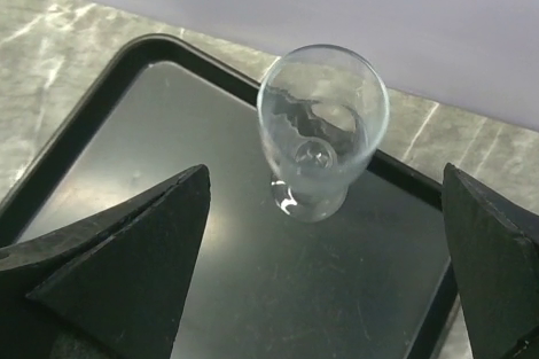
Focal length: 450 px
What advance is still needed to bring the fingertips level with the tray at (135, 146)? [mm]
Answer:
144 millimetres
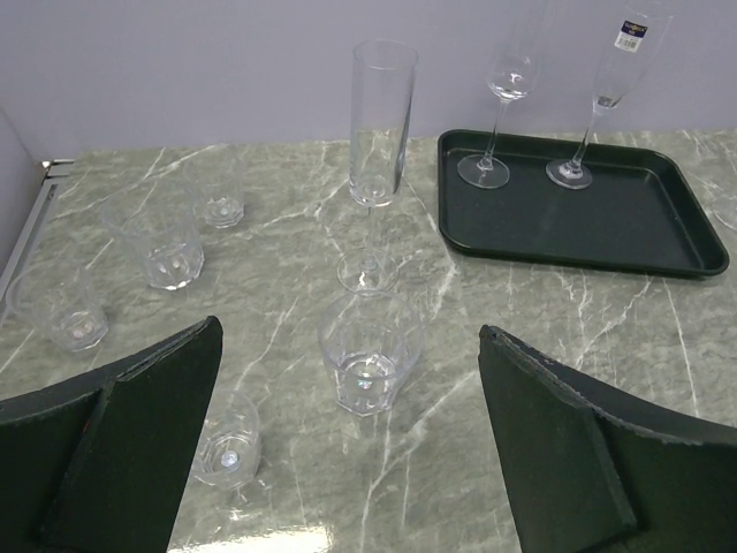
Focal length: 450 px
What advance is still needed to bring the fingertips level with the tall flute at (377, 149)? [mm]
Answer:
236 millimetres
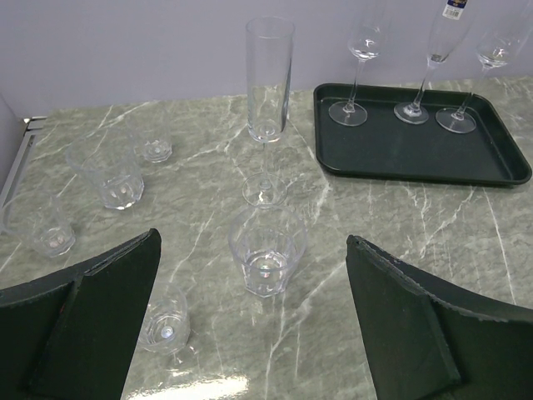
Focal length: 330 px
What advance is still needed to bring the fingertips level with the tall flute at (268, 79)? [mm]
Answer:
233 millimetres
